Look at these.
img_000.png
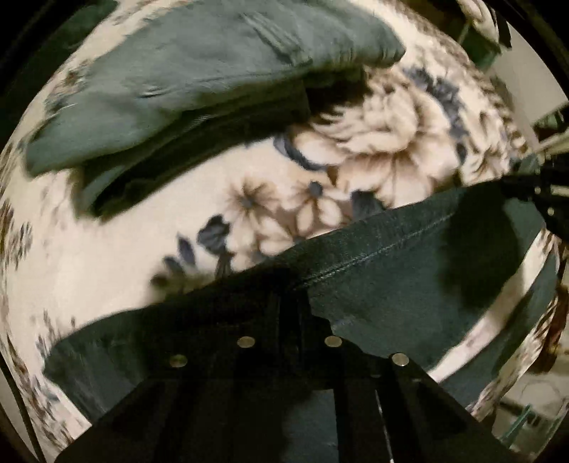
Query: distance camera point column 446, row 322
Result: 17.7 cm.
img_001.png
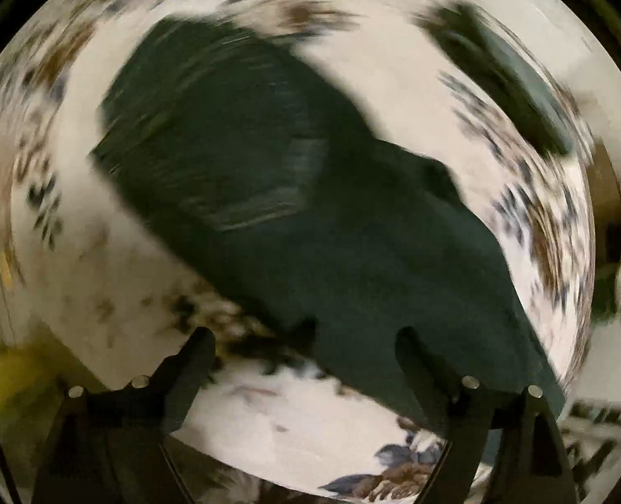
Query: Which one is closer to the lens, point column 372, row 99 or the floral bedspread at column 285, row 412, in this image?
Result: The floral bedspread at column 285, row 412.
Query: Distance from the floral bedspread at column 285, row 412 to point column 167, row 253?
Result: 14.2 cm.
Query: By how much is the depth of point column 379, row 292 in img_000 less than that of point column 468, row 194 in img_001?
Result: 6.0 cm.
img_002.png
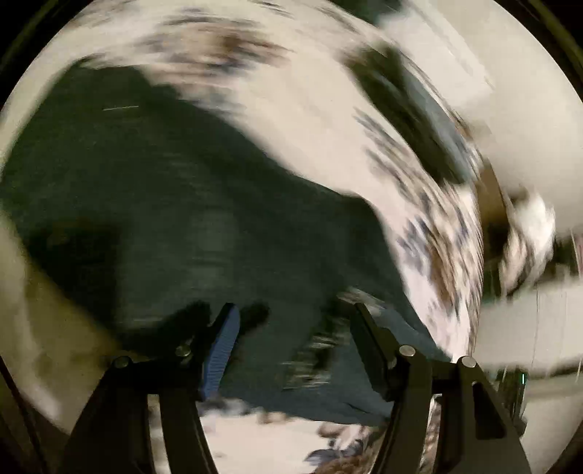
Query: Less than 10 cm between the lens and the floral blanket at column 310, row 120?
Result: No.
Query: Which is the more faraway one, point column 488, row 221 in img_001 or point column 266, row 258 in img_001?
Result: Point column 488, row 221 in img_001.
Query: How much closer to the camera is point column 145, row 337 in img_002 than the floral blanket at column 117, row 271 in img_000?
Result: 12.3 cm.
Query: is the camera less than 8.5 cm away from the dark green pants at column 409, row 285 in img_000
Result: No.
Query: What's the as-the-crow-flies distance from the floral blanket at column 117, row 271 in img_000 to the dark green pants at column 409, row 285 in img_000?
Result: 32.6 cm.
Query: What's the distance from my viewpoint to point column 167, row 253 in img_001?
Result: 16.0 cm.
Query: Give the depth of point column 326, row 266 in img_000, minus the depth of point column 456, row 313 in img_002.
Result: -19.3 cm.
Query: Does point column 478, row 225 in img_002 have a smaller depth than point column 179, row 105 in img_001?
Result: No.
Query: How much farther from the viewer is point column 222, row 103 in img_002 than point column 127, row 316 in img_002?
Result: 7.3 cm.
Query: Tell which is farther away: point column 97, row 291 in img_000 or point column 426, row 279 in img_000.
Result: Point column 97, row 291 in img_000.
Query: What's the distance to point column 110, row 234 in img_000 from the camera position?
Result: 21.9 cm.
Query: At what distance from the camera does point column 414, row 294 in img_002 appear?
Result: 27.4 cm.
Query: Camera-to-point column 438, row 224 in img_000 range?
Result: 18.1 cm.
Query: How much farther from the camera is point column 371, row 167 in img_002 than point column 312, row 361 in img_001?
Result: 9.1 cm.
